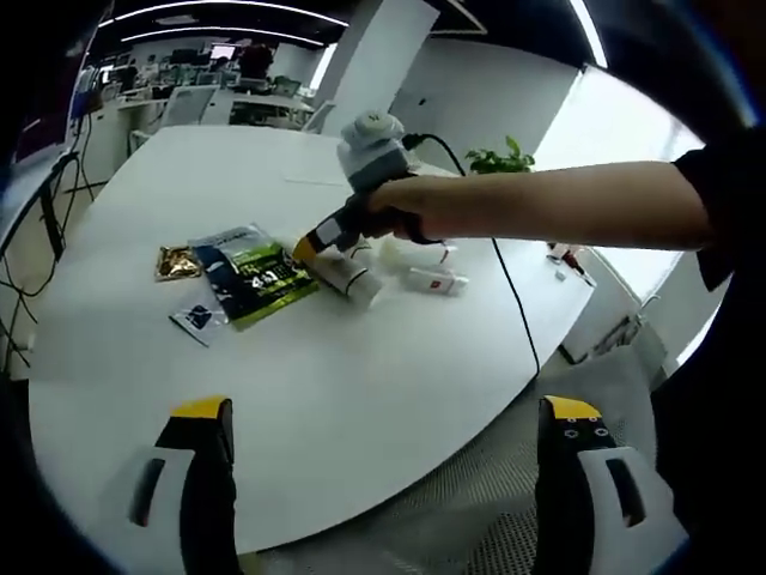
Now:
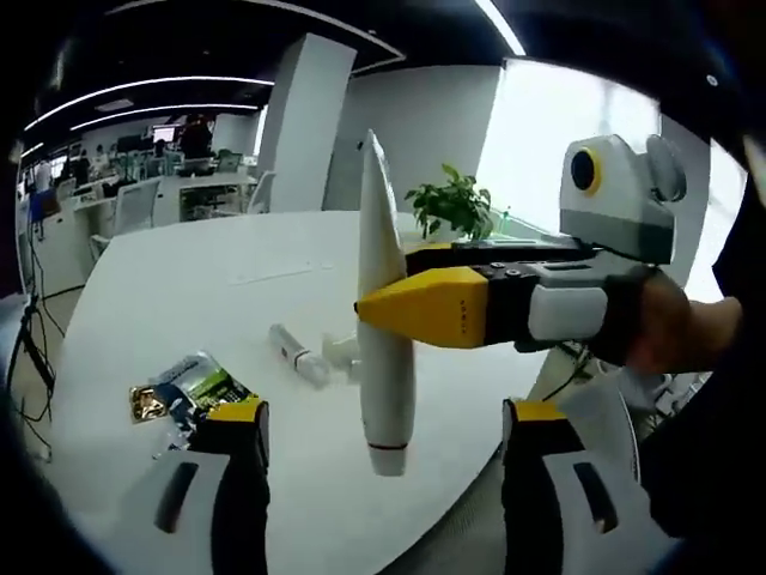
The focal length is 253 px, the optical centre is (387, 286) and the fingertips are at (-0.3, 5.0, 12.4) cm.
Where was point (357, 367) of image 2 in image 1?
[415, 275]
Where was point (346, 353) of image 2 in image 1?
[403, 261]
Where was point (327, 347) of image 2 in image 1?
[386, 250]
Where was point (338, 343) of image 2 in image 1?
[400, 248]
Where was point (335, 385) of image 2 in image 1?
[387, 288]
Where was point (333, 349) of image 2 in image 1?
[392, 253]
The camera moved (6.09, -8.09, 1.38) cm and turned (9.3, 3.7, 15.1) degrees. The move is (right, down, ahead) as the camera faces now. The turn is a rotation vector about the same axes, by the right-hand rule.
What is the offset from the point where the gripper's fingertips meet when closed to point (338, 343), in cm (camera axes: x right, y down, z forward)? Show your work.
In image 1: (400, 248)
Lens distortion: small
With the camera's turn undone = (400, 248) rotated by (-9.3, -3.7, -15.1) degrees = (379, 289)
Shift in y = 289 - 343 = -54 px
Pixels from centre = 289 - 286 = 3 px
Depth = (focal length × move down - pixels from centre × move ahead) / shift = (253 × (-8.09) - 3 × 1.38) / (-54) = (-2046.77 - 4.14) / (-54) = -2050.91 / (-54) = 38.0 cm
Right of the camera ≈ -7.7 cm
Down from the camera ≈ 8.7 cm
Offset = (right, down, depth) - fingertips = (-7.7, 8.7, 38.0) - (-0.3, 5.0, 12.4) = (-7.4, 3.7, 25.6) cm
If I closed now, would that point be between the fingertips? no
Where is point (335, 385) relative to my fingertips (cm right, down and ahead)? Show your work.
In image 1: (387, 288)
Lens distortion: too large to triangulate
Estimated depth ≈ 34.2 cm
Right of the camera ≈ -7.5 cm
Down from the camera ≈ 14.2 cm
Offset = (right, down, depth) - fingertips = (-7.5, 14.2, 34.2) - (-0.3, 5.0, 12.4) = (-7.2, 9.2, 21.8) cm
If I closed now, would that point be between the fingertips? no
